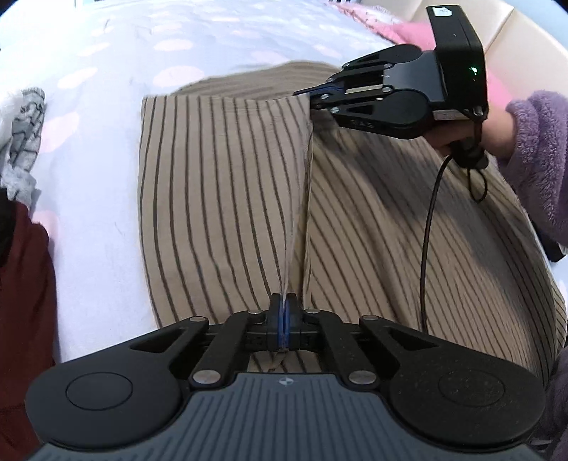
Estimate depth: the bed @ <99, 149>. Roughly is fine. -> 20 centimeters
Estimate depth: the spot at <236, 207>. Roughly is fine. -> 19 centimeters
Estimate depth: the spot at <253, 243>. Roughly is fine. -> 18 centimeters
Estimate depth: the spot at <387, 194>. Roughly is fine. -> 25 centimeters
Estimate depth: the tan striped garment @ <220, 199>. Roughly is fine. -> 19 centimeters
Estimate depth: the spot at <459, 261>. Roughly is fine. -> 25 centimeters
